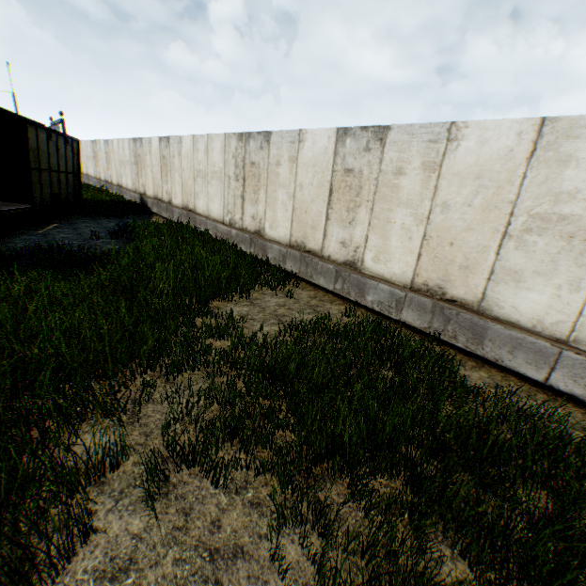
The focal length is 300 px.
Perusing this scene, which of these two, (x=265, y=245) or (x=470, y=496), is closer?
(x=470, y=496)

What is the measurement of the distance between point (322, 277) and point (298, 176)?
2.68 meters

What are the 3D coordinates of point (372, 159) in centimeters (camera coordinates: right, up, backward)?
(160, 271, -610)

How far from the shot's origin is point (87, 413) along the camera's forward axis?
10.9 feet

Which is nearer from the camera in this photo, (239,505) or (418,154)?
(239,505)

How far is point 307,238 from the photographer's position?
7.88 m

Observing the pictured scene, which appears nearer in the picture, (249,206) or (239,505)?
(239,505)

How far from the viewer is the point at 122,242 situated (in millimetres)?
10412

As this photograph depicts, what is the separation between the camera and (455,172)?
16.5 ft

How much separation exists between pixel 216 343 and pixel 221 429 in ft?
6.53

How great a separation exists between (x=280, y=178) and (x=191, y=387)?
619 cm

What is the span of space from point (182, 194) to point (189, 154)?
1826 mm

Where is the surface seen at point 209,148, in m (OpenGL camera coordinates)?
(-3.02, 5.21, -10.78)

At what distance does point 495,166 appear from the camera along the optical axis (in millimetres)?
4601

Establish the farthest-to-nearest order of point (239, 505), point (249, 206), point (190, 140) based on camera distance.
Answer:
point (190, 140) > point (249, 206) > point (239, 505)

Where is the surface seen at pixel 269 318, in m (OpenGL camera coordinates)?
(-0.48, -0.51, -6.09)

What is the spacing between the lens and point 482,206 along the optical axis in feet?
15.8

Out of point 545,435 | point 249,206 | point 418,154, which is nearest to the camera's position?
point 545,435

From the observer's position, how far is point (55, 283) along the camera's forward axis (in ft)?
17.9

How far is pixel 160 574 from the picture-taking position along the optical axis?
2.15m

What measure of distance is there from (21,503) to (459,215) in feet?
21.0

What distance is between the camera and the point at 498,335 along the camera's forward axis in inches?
194

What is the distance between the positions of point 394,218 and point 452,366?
295cm
